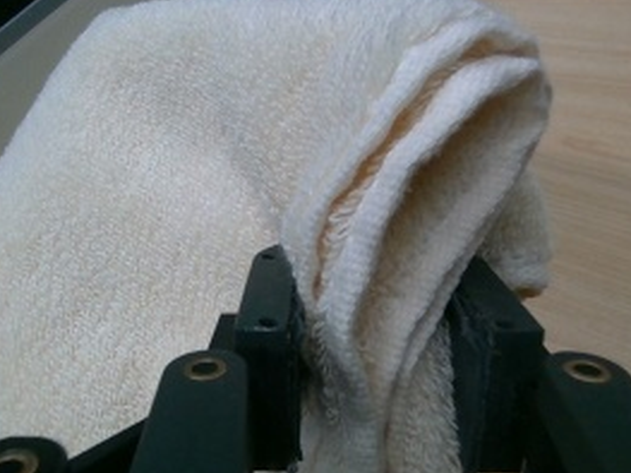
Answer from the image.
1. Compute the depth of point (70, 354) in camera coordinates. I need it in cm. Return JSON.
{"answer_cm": 12.2}
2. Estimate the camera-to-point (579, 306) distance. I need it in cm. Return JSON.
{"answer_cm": 19.8}
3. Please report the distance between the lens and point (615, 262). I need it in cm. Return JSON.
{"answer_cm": 20.4}
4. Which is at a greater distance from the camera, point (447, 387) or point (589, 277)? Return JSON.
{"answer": "point (589, 277)"}
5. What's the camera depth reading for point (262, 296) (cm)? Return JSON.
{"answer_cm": 8.1}
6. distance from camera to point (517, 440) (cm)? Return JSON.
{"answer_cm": 7.5}
